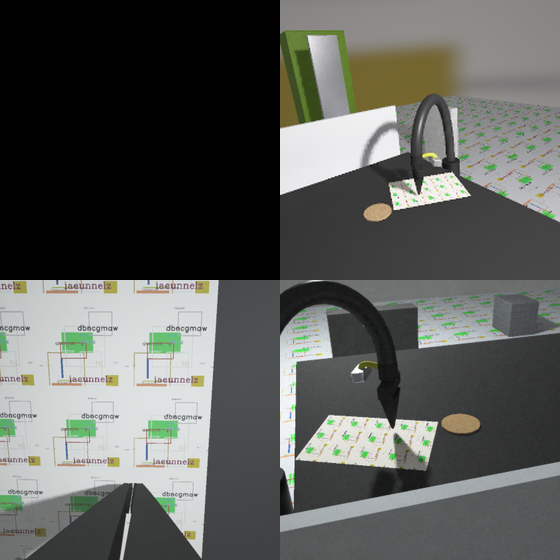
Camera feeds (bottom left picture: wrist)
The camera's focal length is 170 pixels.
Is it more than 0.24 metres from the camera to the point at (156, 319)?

nope

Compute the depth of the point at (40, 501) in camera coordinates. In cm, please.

about 15.0 centimetres

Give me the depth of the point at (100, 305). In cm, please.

about 12.6 centimetres

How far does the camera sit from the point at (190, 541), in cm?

about 15.0 centimetres

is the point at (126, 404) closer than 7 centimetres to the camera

nope

